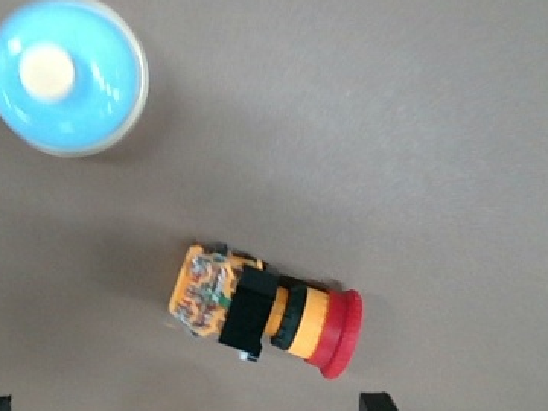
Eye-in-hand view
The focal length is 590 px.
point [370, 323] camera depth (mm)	275
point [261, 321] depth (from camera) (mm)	239
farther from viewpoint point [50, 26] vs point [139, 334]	point [139, 334]
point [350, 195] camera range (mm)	264
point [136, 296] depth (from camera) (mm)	263
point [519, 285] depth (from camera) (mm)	278
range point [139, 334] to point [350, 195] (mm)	114
